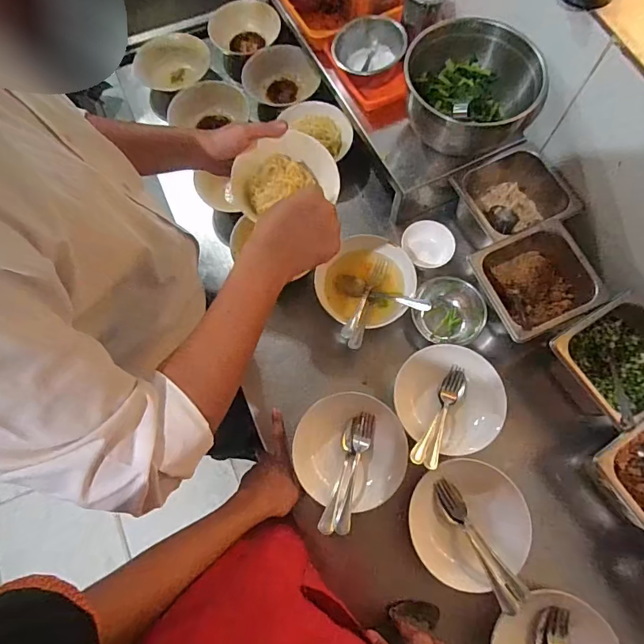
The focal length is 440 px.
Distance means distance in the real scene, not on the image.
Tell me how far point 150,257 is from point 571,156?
2.243ft

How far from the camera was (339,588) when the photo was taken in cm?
66.8

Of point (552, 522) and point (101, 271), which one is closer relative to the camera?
point (101, 271)

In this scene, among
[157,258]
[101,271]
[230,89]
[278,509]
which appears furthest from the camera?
[230,89]

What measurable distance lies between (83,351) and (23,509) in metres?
1.580

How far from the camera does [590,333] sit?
738 mm

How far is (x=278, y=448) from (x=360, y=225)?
443mm

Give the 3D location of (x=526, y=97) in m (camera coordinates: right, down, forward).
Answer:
(0.330, -0.362, 0.717)

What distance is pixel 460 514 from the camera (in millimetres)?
665

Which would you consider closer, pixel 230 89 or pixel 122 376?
pixel 122 376

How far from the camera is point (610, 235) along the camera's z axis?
0.727m

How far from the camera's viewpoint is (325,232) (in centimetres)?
49.0

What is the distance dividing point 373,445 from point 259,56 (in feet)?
2.671

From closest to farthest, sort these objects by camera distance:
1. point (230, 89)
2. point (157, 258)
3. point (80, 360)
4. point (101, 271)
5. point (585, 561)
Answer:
1. point (80, 360)
2. point (101, 271)
3. point (157, 258)
4. point (585, 561)
5. point (230, 89)

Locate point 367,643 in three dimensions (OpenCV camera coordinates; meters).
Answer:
(0.047, 0.331, 0.457)

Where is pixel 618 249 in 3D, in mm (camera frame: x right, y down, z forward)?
(483, -118, 724)

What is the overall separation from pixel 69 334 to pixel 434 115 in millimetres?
652

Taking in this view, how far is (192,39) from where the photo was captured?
3.175 feet

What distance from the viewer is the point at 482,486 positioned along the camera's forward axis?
0.668m

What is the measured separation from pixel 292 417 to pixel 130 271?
1.242ft

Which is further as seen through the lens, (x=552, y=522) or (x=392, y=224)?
(x=392, y=224)

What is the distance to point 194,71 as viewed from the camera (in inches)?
39.03

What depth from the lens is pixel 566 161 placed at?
2.472ft
